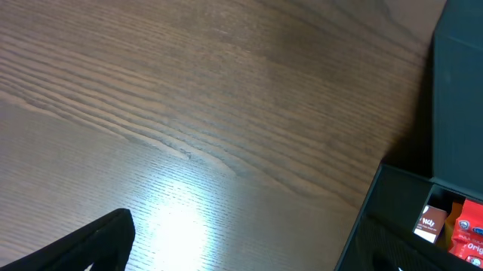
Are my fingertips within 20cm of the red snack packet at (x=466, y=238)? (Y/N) N
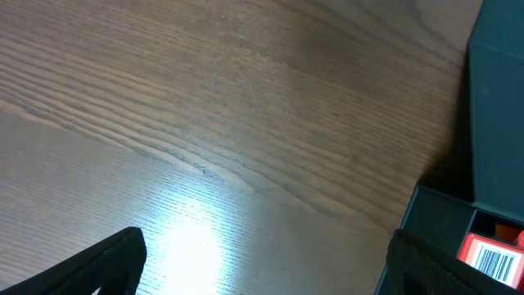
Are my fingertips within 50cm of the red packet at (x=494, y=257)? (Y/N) Y
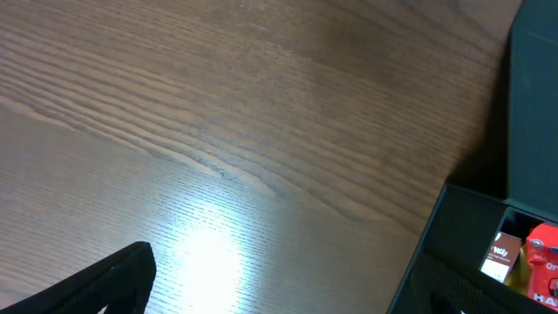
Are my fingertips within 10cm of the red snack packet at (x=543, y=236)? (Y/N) N
